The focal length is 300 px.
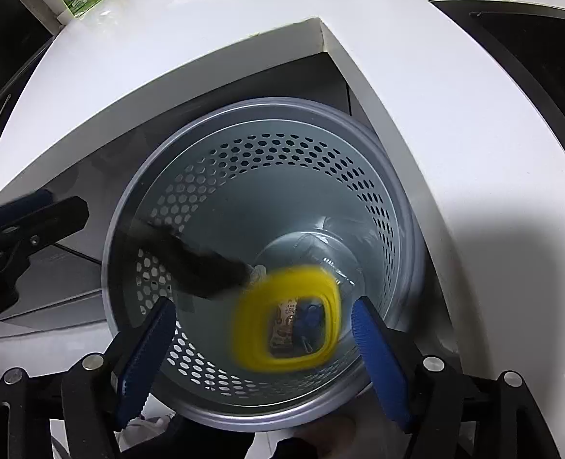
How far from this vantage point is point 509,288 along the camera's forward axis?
93 millimetres

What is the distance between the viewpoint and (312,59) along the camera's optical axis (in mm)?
220

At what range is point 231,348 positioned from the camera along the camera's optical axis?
0.338 metres

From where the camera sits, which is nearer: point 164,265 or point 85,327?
point 164,265

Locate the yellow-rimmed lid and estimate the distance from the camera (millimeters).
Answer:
(286, 316), 409 millimeters

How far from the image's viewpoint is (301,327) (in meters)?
0.402

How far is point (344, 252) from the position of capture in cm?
41.4

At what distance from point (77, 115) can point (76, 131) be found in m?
0.020

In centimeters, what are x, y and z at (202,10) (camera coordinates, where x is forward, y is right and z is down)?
(22.8, -7.5, -21.7)

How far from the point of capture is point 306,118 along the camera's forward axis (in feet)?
0.774

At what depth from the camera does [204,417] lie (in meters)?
0.166

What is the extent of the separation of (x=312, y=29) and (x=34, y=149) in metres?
0.299

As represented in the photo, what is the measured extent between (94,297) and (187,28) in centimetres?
75.1

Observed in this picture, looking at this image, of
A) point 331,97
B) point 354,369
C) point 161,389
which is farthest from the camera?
point 331,97

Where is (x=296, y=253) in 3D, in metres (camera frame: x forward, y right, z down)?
(0.453, 0.021, 0.036)

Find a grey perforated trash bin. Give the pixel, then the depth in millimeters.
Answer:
(398,203), 184 millimeters

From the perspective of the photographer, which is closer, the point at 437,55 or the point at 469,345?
the point at 469,345

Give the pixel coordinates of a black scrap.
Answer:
(199, 266)

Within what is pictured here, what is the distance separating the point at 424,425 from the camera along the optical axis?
5.3cm

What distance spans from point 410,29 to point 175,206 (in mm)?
275
